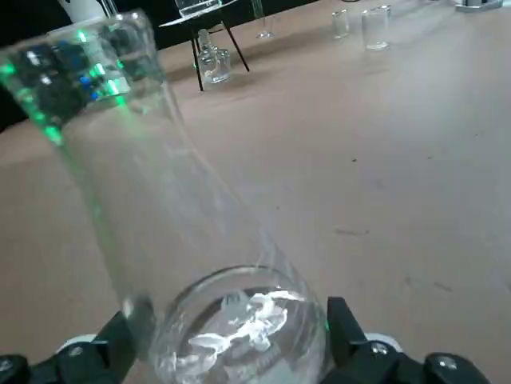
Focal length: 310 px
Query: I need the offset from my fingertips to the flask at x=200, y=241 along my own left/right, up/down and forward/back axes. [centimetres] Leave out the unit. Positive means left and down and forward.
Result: (+3.3, -1.0, +7.7)
